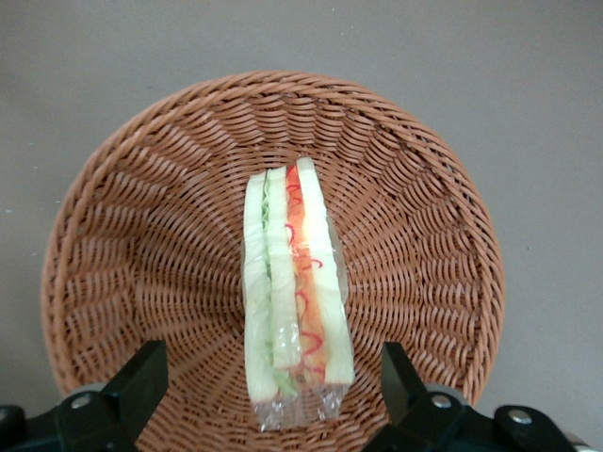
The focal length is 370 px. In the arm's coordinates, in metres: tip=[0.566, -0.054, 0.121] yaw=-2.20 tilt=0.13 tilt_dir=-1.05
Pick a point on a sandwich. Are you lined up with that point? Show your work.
Sandwich: at (294, 293)
Spot straight below the gripper: (277, 342)
Error right in the image: about 0.008 m
Error up in the image: about 0.021 m
Image right, in the arm's axes = (cos(yaw), sin(yaw)) = (cos(-2.20), sin(-2.20)) = (-0.589, -0.808)
Image up, in the arm's axes = (-sin(yaw), cos(yaw)) = (0.808, -0.589)
Move = error right * image right + error up * image up = 0.008 * (-0.589, -0.808) + 0.021 * (0.808, -0.589) = (0.012, -0.019) m
Goal = tip + move = (0.566, -0.054) + (0.012, -0.019) = (0.578, -0.073) m
Distance to move = sqrt(0.012^2 + (-0.019)^2) = 0.022 m
Lined up (within 0.02 m)? 0.022 >= 0.02, so no
